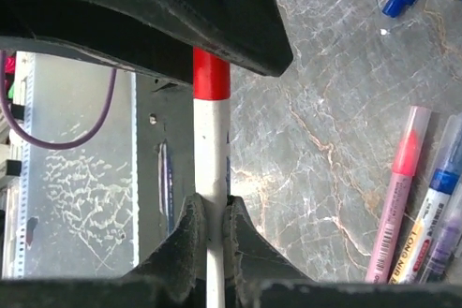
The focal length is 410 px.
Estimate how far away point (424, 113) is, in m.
0.222
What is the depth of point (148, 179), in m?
0.420
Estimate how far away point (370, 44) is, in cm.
25.8
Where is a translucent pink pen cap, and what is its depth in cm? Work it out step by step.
Location: (410, 143)
Endpoints: (402, 174), (421, 107)
Size in the image = sqrt((421 - 402)**2 + (174 - 107)**2) = 70 px
Actual size ~ 3.8 cm
Depth = focal length * actual size / size in the image = 410 * 3.8 / 70 = 22.3 cm
